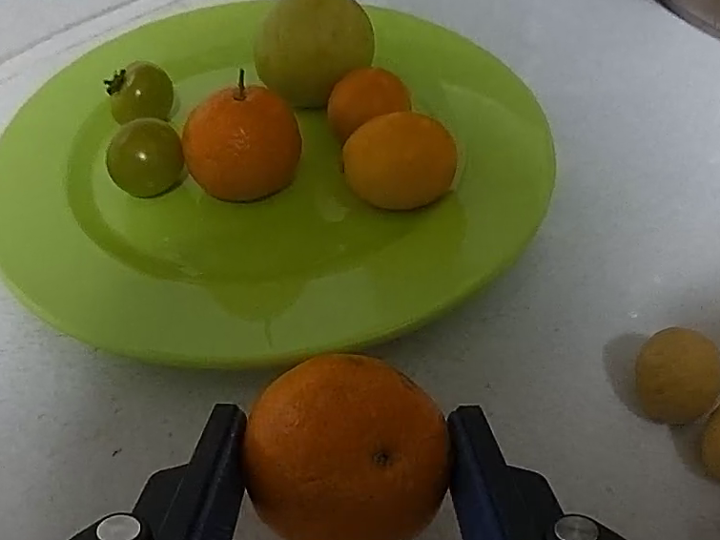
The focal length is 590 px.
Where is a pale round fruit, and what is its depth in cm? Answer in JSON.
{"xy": [678, 370], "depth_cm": 13.8}
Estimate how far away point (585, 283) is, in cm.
18.5
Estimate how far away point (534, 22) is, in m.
0.321
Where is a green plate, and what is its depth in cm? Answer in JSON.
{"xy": [180, 275], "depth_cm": 17.7}
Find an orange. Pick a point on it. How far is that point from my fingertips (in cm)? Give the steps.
Where the fingertips would meet: pixel (346, 423), depth ≈ 13.1 cm
Orange: pixel (344, 451), depth ≈ 9.8 cm
Ahead = object depth - fingertip depth = 9.8 - 13.1 = -3.3 cm
Right of the fingertips ≈ 0.0 cm
Down from the fingertips ≈ -0.3 cm
Distance = √(ahead² + right² + down²) = √((-3.3)² + 0.0² + (-0.3)²) = 3.3 cm
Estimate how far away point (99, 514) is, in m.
0.133
